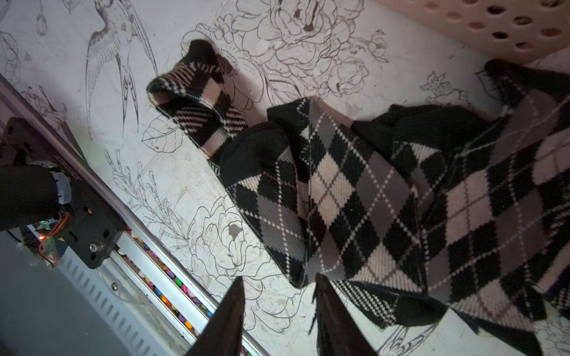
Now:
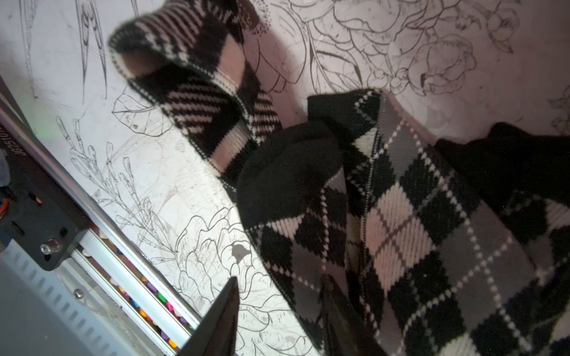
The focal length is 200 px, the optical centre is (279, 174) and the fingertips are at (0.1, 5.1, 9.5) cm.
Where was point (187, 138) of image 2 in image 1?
[187, 135]
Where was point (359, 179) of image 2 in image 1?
[306, 156]
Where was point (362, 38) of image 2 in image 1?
[296, 68]
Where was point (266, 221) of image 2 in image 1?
[237, 180]
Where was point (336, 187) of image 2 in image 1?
[285, 159]
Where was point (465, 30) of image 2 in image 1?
[357, 53]
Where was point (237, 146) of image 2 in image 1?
[220, 141]
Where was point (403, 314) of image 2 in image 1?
[341, 240]
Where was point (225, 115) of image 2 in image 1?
[210, 122]
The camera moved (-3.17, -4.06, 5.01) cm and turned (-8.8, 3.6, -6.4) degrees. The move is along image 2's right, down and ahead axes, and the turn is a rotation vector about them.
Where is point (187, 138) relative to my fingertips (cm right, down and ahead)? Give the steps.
Match in image 1: (187, 135)
Lens distortion: small
With the camera's turn undone = (187, 135) rotated by (8.8, -3.6, 6.4) degrees = (174, 88)
Disparity in y = 88 - 138 = -50 px
Pixels from centre = 88 - 174 = -86 px
Depth = (focal length * move down - pixels from centre * move ahead) / disparity = (200 * (-4.06) - (-86) * 5.01) / (-50) = (-812 - (-430.86)) / (-50) = -381.14 / (-50) = 7.6 cm
Right of the camera = (x - centre x) * depth / focal length = (187 - 279) * 7.6 / 200 = -3.5 cm
Down from the camera = (y - centre y) * depth / focal length = (138 - 174) * 7.6 / 200 = -1.4 cm
From the fingertips = (right, down, depth) - fingertips = (-3.5, -1.4, 7.6) - (0.1, 5.1, 9.5) = (-3.6, -6.5, -1.9) cm
Is that point where the fingertips would close? no
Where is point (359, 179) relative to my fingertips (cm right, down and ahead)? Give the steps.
Match in image 1: (306, 156)
Lens distortion: small
With the camera's turn undone = (306, 156) rotated by (8.8, -3.6, 6.4) degrees = (297, 127)
Disparity in x = 297 - 359 = -62 px
Pixels from centre = 297 - 279 = 18 px
Depth = (focal length * move right - pixels from centre * move ahead) / disparity = (200 * (-3.17) - 18 * 5.01) / (-62) = (-634 - 90.18) / (-62) = -724.18 / (-62) = 11.7 cm
Right of the camera = (x - centre x) * depth / focal length = (359 - 279) * 11.7 / 200 = 4.7 cm
Down from the camera = (y - centre y) * depth / focal length = (179 - 174) * 11.7 / 200 = 0.3 cm
From the fingertips = (right, down, depth) - fingertips = (4.7, 0.3, 11.7) - (0.1, 5.1, 9.5) = (4.6, -4.8, 2.2) cm
Is that point where the fingertips would close? no
